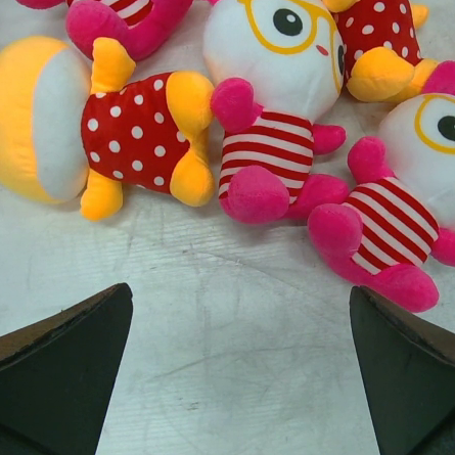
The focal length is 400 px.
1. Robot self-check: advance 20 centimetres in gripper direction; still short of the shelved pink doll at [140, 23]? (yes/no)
Yes
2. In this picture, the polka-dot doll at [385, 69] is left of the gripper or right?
Right
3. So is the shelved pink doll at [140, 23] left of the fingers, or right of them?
Left
